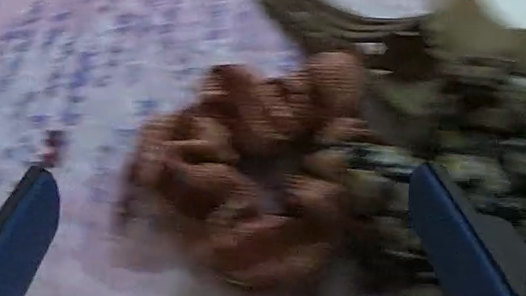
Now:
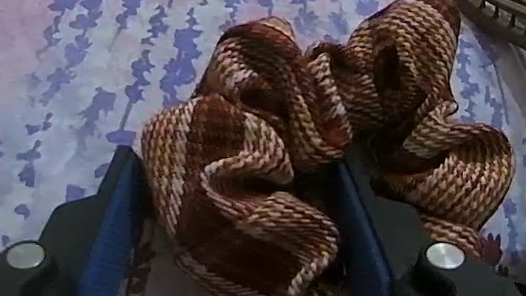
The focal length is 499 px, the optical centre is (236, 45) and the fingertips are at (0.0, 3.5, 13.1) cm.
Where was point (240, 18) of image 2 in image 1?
[124, 44]
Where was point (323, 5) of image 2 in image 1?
[184, 33]
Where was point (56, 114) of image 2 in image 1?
[0, 105]
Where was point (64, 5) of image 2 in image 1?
[9, 36]
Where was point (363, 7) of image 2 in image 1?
[214, 34]
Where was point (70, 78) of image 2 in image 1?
[10, 83]
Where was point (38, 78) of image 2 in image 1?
out of view
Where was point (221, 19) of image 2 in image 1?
[110, 45]
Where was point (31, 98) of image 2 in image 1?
out of view
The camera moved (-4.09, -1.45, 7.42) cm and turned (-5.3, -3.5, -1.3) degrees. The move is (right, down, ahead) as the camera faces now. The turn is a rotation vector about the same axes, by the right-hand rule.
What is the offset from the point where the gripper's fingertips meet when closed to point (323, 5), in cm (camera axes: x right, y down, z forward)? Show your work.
Match in image 1: (184, 33)
Lens distortion: small
With the camera's turn undone = (184, 33) rotated by (5.3, 3.5, 1.3) degrees = (215, -14)
Shift in x = 215 - 323 = -108 px
Pixels from centre = 215 - 236 = -21 px
Depth = (focal length * move right - pixels from centre * move ahead) / shift = (499 * (-4.09) - (-21) * 7.42) / (-108) = (-2040.91 - (-155.82)) / (-108) = -1885.09 / (-108) = 17.5 cm
Right of the camera = (x - centre x) * depth / focal length = (323 - 236) * 17.5 / 499 = 3.1 cm
Down from the camera = (y - centre y) * depth / focal length = (5 - 45) * 17.5 / 499 = -1.4 cm
Offset = (right, down, depth) - fingertips = (3.1, -1.4, 17.5) - (0.0, 3.5, 13.1) = (3.1, -4.9, 4.4) cm
If I closed now, would that point be between the fingertips? no
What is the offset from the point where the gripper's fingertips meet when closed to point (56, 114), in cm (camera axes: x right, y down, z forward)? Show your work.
Match in image 1: (0, 105)
Lens distortion: noticeable, but triangulation still works here
With the camera's turn undone = (0, 105) rotated by (5.3, 3.5, 1.3) degrees = (37, 53)
Shift in y = 53 - 114 = -61 px
Pixels from centre = 53 - 45 = 8 px
Depth = (focal length * move down - pixels from centre * move ahead) / shift = (499 * (-1.45) - 8 * 7.42) / (-61) = (-723.55 - 59.36) / (-61) = -782.91 / (-61) = 12.8 cm
Right of the camera ≈ -4.9 cm
Down from the camera ≈ 1.9 cm
Offset = (right, down, depth) - fingertips = (-4.9, 1.9, 12.8) - (0.0, 3.5, 13.1) = (-4.9, -1.6, -0.3) cm
If I closed now, would that point be between the fingertips? maybe
